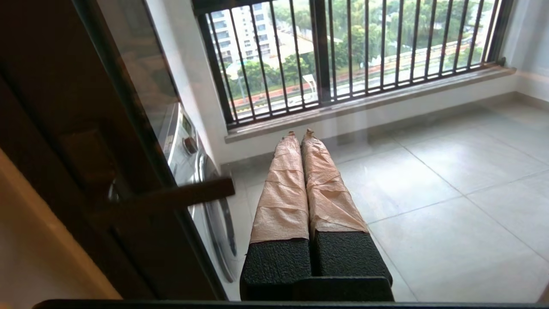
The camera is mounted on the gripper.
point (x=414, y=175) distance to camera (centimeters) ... 180
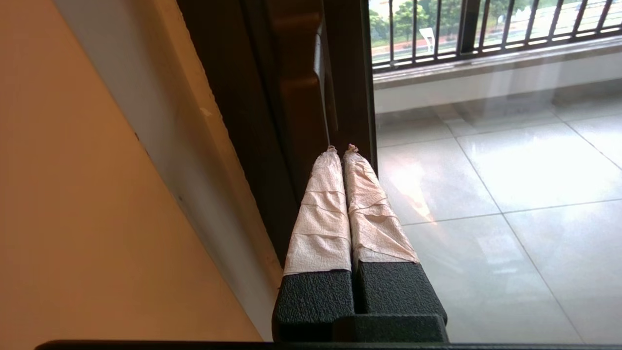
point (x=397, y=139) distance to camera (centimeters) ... 183
